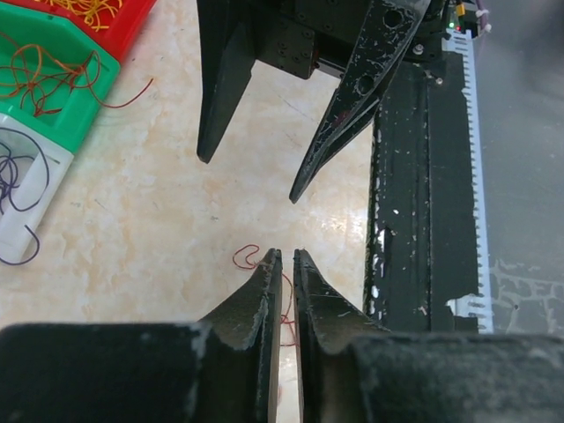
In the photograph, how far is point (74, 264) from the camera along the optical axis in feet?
1.238

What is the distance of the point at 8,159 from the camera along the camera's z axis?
40.0 centimetres

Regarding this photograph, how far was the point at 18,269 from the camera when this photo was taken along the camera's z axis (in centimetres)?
37.1

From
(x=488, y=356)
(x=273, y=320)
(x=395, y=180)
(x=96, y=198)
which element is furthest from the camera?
(x=395, y=180)

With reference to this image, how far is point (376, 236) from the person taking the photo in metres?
0.414

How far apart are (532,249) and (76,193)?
1.648ft

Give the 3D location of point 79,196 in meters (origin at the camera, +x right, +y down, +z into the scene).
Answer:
(-0.214, -0.015, 0.403)

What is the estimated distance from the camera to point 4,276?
368mm

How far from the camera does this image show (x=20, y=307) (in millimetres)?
359

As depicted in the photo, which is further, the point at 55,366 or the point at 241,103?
the point at 241,103

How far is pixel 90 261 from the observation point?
0.380m

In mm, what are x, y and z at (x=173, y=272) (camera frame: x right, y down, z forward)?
(-109, 62, 383)

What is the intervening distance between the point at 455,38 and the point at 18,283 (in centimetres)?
60.6

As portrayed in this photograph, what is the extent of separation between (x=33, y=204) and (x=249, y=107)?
251 mm

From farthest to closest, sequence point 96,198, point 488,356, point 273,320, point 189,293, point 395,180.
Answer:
point 395,180
point 96,198
point 189,293
point 273,320
point 488,356

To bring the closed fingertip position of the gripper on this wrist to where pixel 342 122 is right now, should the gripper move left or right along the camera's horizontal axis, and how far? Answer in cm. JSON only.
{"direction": "right", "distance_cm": 2.9}

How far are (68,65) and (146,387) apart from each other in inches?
19.51

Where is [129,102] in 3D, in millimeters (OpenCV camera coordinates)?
(-179, -128, 449)

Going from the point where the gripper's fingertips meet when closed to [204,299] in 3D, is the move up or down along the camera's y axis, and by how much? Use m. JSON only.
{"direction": "down", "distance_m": 0.067}

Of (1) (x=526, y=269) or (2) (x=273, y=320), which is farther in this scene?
(1) (x=526, y=269)

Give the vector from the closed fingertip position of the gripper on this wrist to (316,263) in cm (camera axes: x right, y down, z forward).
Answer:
(3.4, 3.5, 25.0)

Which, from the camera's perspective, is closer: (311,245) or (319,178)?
(311,245)

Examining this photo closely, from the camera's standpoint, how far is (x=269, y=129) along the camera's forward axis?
1.485ft

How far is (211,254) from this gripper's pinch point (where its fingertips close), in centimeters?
25.7

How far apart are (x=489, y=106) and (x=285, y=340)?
0.514 meters

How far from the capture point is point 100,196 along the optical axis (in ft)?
1.327

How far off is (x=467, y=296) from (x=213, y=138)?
0.316 metres
